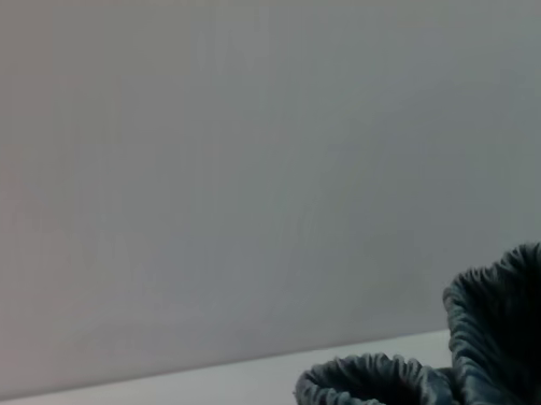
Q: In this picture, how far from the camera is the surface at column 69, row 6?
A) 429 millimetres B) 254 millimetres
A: B) 254 millimetres
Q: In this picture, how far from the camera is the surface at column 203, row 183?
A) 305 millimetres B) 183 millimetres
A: A) 305 millimetres
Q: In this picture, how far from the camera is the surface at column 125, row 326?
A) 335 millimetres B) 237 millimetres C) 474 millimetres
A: A) 335 millimetres
